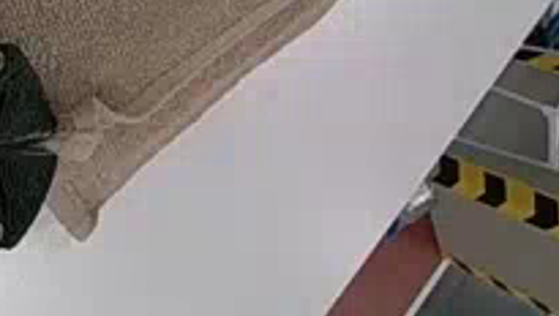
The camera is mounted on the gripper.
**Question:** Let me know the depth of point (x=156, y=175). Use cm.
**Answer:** approx. 28.5 cm

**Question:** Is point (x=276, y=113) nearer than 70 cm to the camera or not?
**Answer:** yes

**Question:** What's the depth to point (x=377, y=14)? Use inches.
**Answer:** approx. 14.7 in

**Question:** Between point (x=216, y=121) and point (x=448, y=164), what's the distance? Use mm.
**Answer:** approx. 2149 mm

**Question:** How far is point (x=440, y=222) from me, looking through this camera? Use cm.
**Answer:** approx. 267.6 cm

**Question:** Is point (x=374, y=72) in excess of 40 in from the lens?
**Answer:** no

